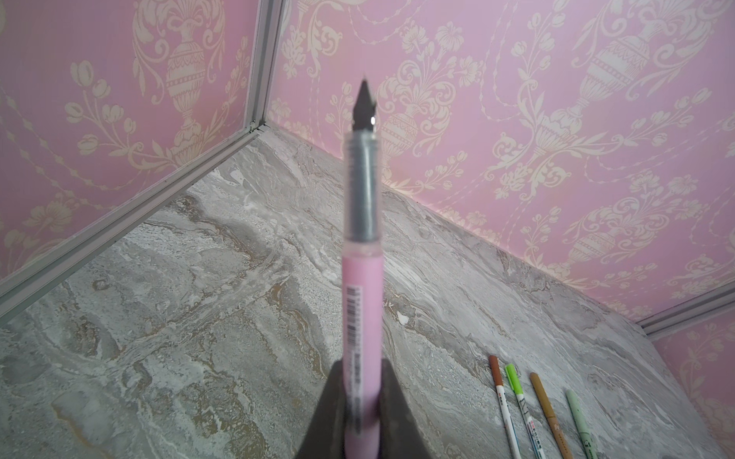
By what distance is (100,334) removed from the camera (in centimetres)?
24.5

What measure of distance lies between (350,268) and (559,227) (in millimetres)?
757

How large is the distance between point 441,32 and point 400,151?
0.744ft

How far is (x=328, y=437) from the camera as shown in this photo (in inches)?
2.46

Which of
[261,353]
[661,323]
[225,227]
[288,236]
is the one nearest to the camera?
[261,353]

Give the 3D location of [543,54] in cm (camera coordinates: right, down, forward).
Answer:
(31.8, -29.7, 47.0)

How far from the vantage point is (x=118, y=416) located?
0.218 m

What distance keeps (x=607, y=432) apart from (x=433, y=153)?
0.564 metres

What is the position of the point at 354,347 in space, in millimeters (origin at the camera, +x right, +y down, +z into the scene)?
(-3, 30, 70)

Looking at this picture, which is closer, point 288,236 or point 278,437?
point 278,437

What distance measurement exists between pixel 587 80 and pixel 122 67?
2.356 feet

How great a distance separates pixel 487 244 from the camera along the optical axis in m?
0.667

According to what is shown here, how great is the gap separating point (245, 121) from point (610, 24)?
72.0cm

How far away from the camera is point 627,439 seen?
1.474 feet

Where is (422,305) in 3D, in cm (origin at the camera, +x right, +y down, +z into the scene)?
(9.2, 11.9, 44.4)

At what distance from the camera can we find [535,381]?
0.432 m

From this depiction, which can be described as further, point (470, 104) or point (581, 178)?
point (581, 178)

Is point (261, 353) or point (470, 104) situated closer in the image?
point (261, 353)

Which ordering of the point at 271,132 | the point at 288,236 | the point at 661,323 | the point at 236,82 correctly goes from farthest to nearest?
the point at 661,323
the point at 271,132
the point at 236,82
the point at 288,236

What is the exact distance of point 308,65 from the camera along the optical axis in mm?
553

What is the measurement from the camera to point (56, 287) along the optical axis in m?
0.252

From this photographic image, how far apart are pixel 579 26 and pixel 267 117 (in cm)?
63.9

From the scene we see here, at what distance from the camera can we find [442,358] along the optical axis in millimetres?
396
